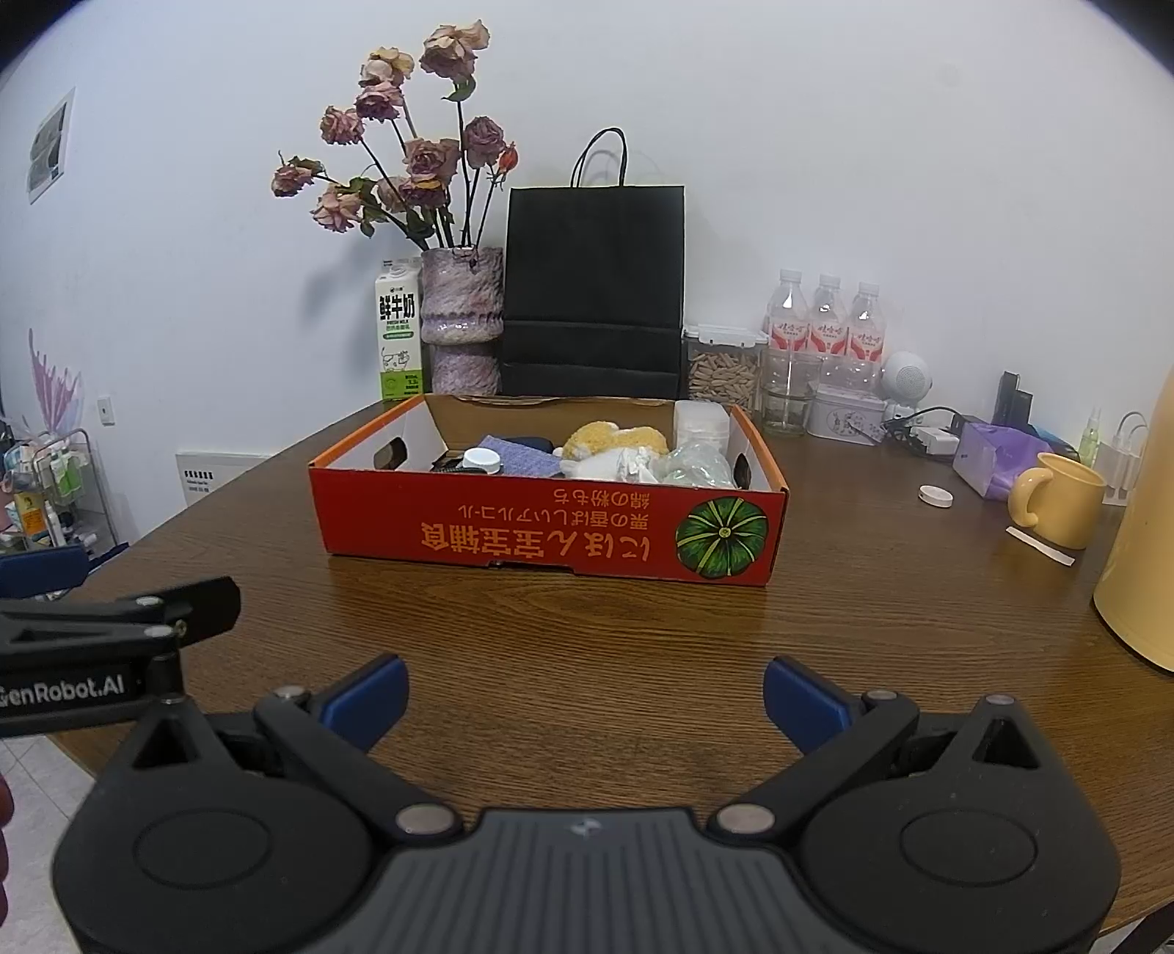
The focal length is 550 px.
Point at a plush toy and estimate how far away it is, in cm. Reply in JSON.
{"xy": [593, 439], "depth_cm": 49.5}
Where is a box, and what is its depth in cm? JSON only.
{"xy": [593, 528], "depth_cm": 35.5}
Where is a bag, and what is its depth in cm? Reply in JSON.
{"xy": [593, 260], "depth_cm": 69.7}
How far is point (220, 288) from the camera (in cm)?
93.6
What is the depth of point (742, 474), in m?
0.452
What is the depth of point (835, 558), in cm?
40.6
